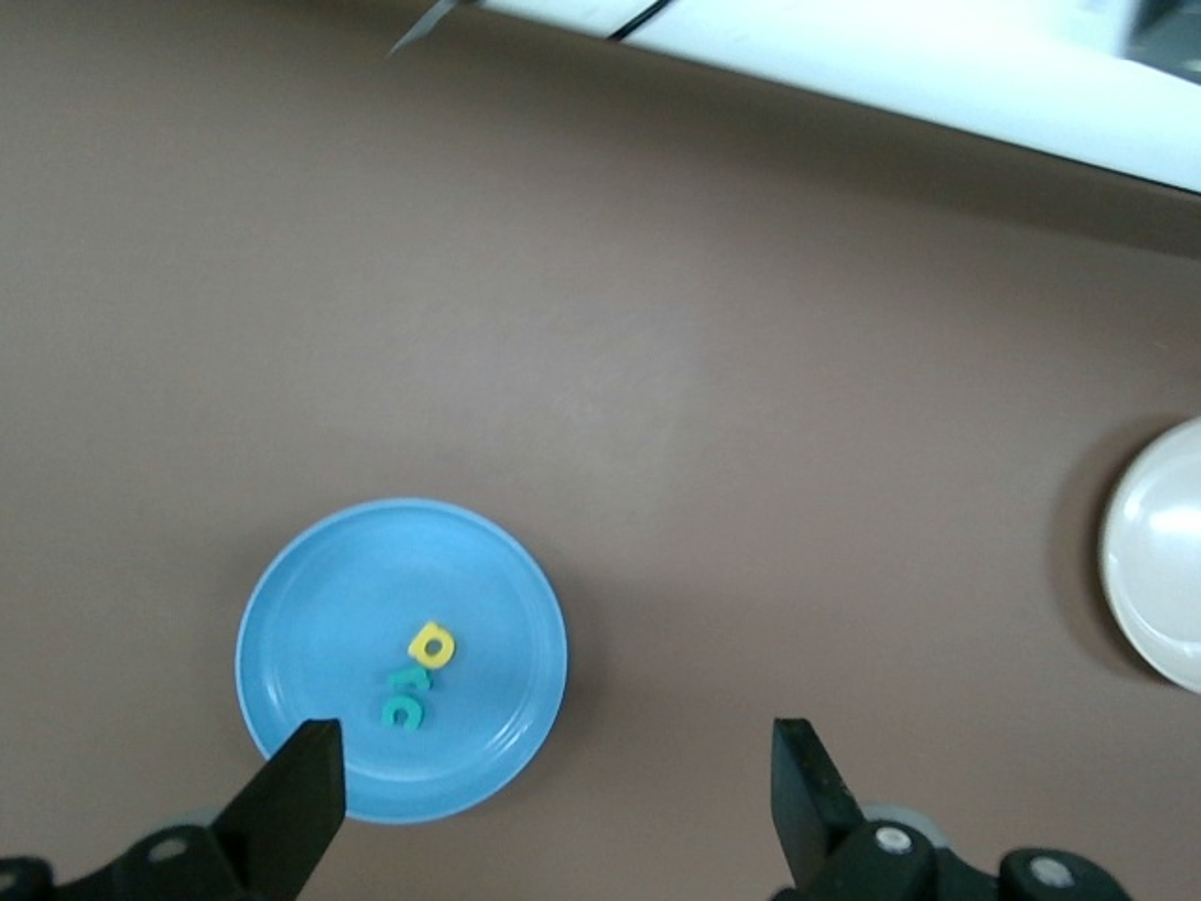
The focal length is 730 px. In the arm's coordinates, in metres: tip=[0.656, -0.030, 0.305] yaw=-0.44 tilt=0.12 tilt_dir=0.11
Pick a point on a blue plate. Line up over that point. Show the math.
Blue plate: at (340, 609)
Spot straight below the gripper: (542, 543)
Error right in the image ~ -0.127 m
Error up in the image ~ -0.035 m
Image right, in the arm's axes = (cos(yaw), sin(yaw)) = (cos(-0.44), sin(-0.44)) = (0.905, -0.426)
Image up, in the arm's axes = (-sin(yaw), cos(yaw)) = (0.426, 0.905)
Move = error right * image right + error up * image up = -0.127 * (0.905, -0.426) + (-0.035) * (0.426, 0.905) = (-0.130, 0.022) m
Target = tip + move = (0.656, -0.030) + (-0.130, 0.022) = (0.526, -0.008) m
Length of the move = sqrt((-0.130)**2 + 0.022**2) = 0.132 m
Lined up to begin with (within 0.02 m)? 0.132 >= 0.02, so no
